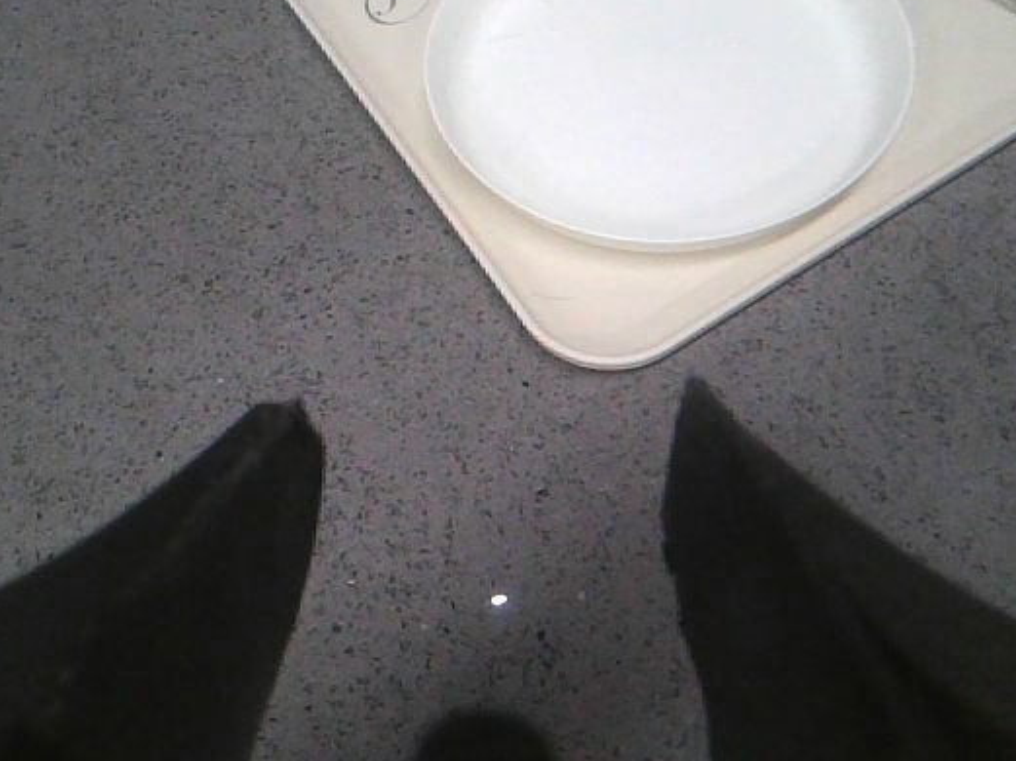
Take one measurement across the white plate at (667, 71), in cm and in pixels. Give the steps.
Actual size ≈ 18.2 cm
Edges: (426, 69), (911, 69)
Size in pixels = 911 − 426 = 485 px
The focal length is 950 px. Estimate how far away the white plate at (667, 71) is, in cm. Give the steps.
Distance from the camera = focal length × actual size ÷ size in pixels = 950 × 18.2 ÷ 485 = 35.6 cm
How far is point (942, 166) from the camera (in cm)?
34.3
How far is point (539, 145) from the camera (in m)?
0.369
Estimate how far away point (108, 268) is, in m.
0.365
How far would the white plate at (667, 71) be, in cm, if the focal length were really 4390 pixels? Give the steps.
Distance from the camera = focal length × actual size ÷ size in pixels = 4390 × 18.2 ÷ 485 = 164.7 cm
